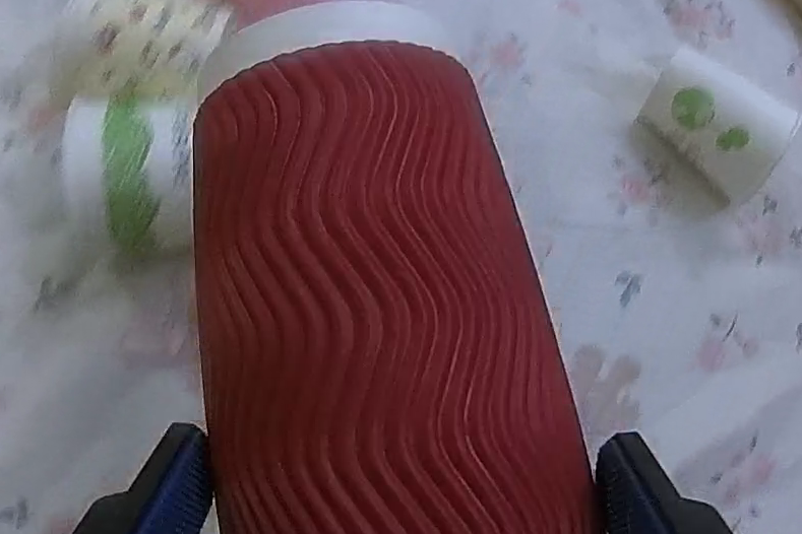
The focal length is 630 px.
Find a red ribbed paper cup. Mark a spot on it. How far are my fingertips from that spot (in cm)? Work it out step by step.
Where the fingertips would meet: pixel (402, 439), depth ≈ 13.1 cm
Red ribbed paper cup: pixel (390, 356), depth ≈ 9.3 cm
Ahead = object depth - fingertip depth = 9.3 - 13.1 = -3.8 cm
Right of the fingertips ≈ -0.2 cm
Down from the fingertips ≈ -2.3 cm
Total distance = sqrt(ahead^2 + right^2 + down^2) = sqrt((-3.8)^2 + (-0.2)^2 + (-2.3)^2) = 4.4 cm
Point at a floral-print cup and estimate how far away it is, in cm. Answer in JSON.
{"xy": [141, 31], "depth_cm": 23.3}
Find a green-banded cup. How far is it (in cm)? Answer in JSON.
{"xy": [126, 174], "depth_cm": 21.3}
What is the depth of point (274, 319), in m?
0.10
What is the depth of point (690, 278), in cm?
32.5
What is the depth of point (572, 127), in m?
0.33
